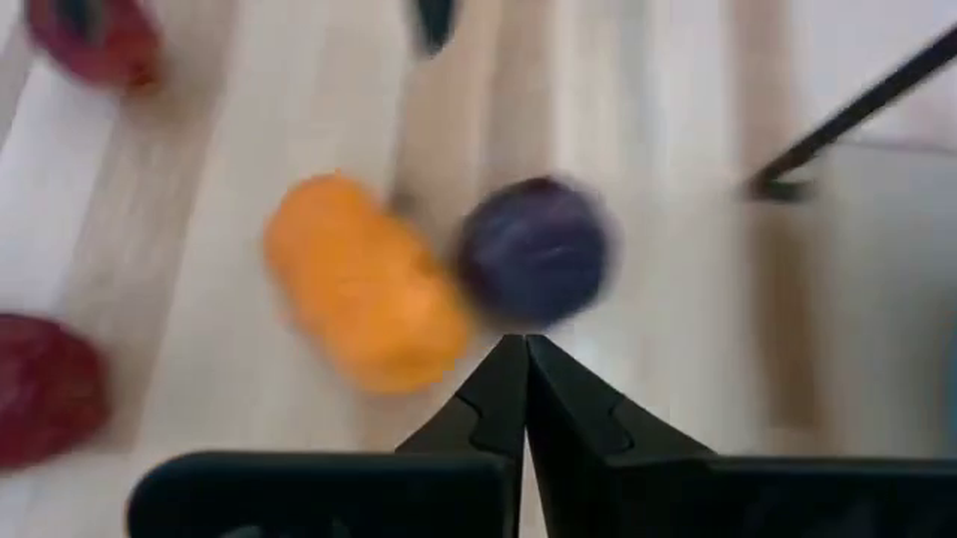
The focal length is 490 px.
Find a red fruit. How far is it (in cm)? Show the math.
Pixel: (54, 410)
Endpoints: (54, 323), (54, 453)
Size in the image = 453 − 323 = 130 px
True size ≈ 4.6 cm
Distance from the camera = focal length × true size / size in the image = 490 × 4.6 / 130 = 17.3 cm
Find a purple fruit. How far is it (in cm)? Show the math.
Pixel: (536, 245)
Endpoints: (467, 286), (599, 220)
Size in the image = √((599 − 467)² + (286 − 220)²) = 148 px
True size ≈ 5.5 cm
Distance from the camera = focal length × true size / size in the image = 490 × 5.5 / 148 = 18.2 cm
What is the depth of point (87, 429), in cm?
18.1
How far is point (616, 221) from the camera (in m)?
0.23
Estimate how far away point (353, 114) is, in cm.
23.7
